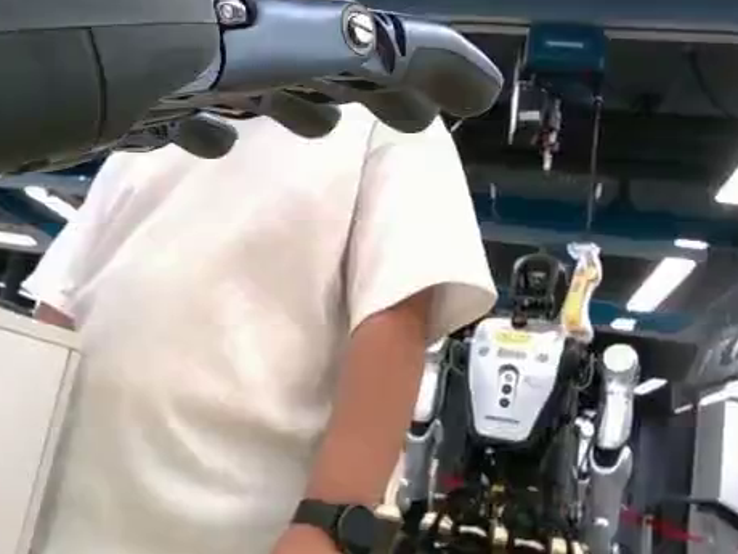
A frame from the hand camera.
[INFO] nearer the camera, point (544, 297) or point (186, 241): Point (186, 241)
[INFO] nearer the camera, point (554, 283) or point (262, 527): Point (262, 527)
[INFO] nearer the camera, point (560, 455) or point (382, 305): Point (382, 305)
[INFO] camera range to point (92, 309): 69 centimetres
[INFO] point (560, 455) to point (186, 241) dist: 142 centimetres
